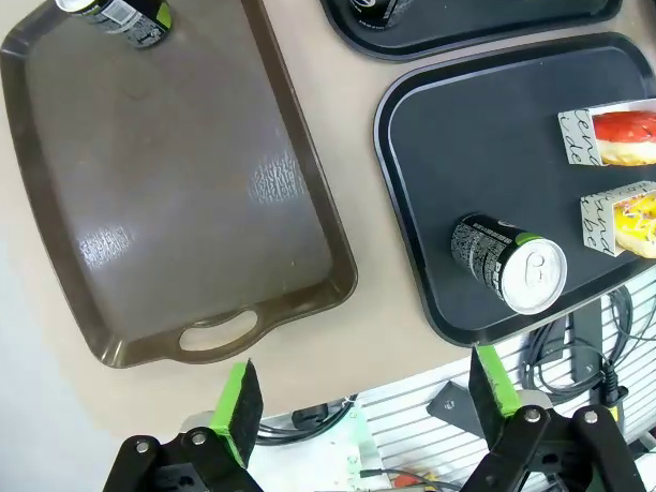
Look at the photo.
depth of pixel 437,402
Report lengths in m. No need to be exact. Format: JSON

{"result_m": 0.54}

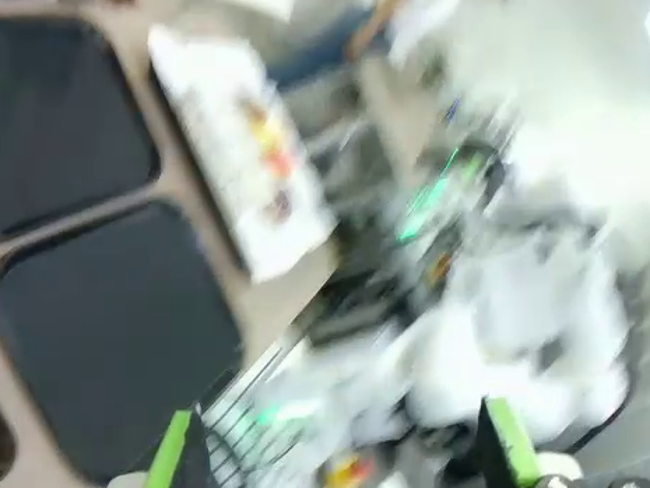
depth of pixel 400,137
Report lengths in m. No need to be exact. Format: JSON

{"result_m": 2.65}

